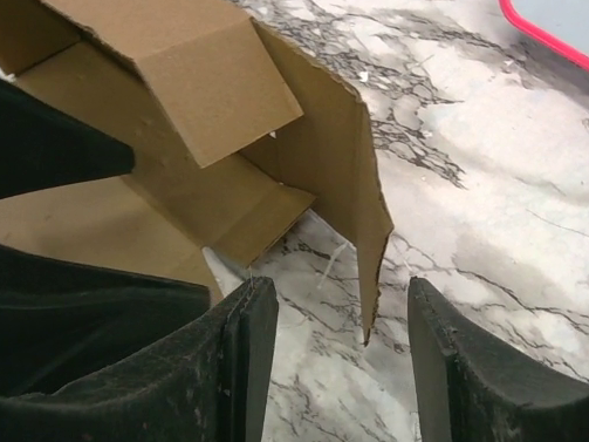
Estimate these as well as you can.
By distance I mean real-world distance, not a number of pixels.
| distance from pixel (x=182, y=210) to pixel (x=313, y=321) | 3.4 inches |
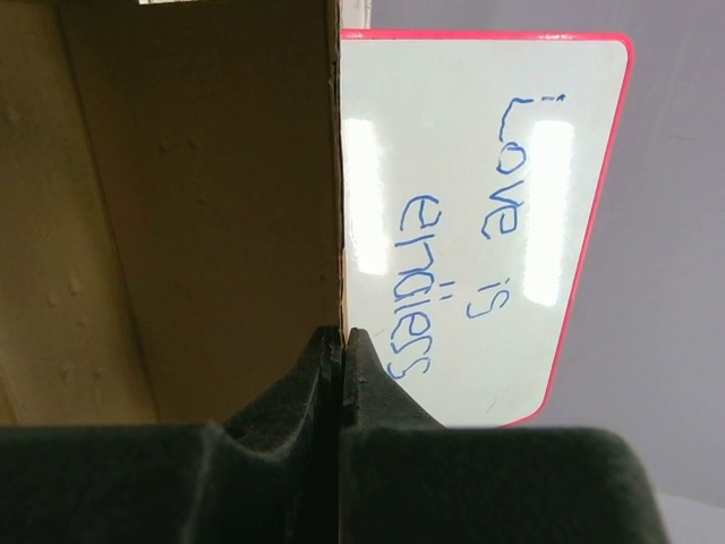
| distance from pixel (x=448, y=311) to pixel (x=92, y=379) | 12.6 inches |
